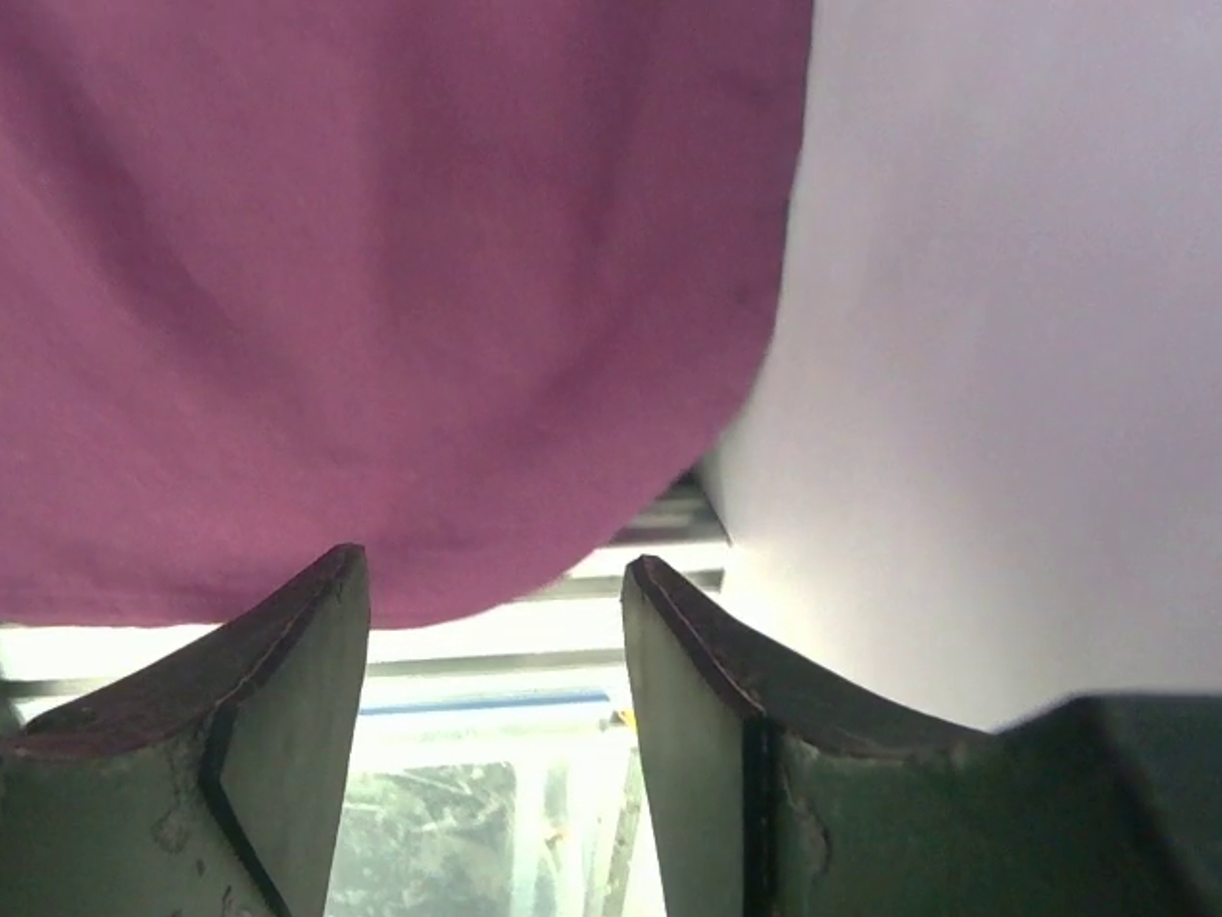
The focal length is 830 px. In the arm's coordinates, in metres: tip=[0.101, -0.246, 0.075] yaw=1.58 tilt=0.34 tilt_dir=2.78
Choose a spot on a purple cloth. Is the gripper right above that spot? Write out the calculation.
Purple cloth: pixel (210, 287)
Going straight down, the gripper lands at: (460, 401)
Gap right in the image ~ -0.055 m
Gap up in the image ~ 0.033 m
Image right, in the arm's axes = (cos(yaw), sin(yaw)) = (cos(1.58), sin(1.58)) = (-0.009, 1.000)
Image up, in the arm's axes = (-sin(yaw), cos(yaw)) = (-1.000, -0.009)
Move = gap right * image right + gap up * image up = -0.055 * (-0.009, 1.000) + 0.033 * (-1.000, -0.009) = (-0.033, -0.055) m
New position = tip + move = (0.101, -0.246) + (-0.033, -0.055) = (0.068, -0.301) m
Length of the move = sqrt((-0.033)**2 + (-0.055)**2) = 0.064 m
Lined up (within 0.02 m)? 0.064 >= 0.02, so no
